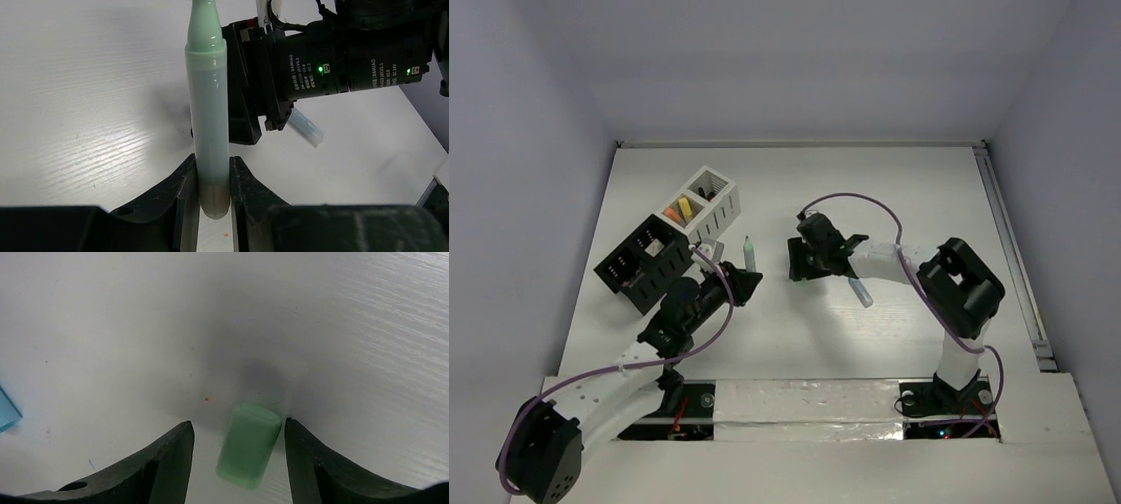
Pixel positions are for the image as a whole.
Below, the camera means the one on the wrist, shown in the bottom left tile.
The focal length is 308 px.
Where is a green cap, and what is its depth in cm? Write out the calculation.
Pixel: (248, 446)
Endpoints: (232, 483), (262, 406)
Apparent size = √((262 − 232)² + (483 − 406)²) = 83 px
True size ≈ 4.1 cm
Depth = focal length × true size / apparent size = 308 × 4.1 / 83 = 15.2 cm
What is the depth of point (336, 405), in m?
0.142
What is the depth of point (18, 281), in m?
0.172
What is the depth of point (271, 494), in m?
0.166
